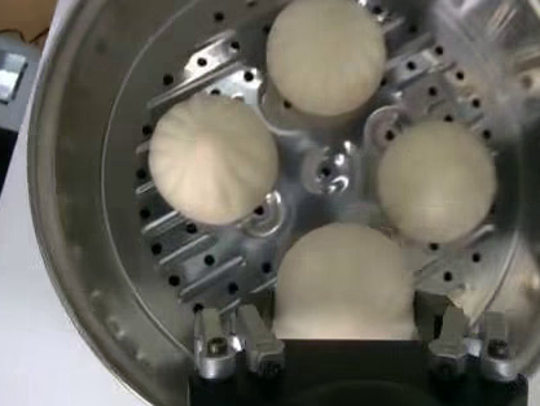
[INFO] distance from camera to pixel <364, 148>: 28.4 centimetres.
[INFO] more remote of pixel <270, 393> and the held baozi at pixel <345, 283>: The held baozi at pixel <345, 283>.
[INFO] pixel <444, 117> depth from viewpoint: 28.2 centimetres.
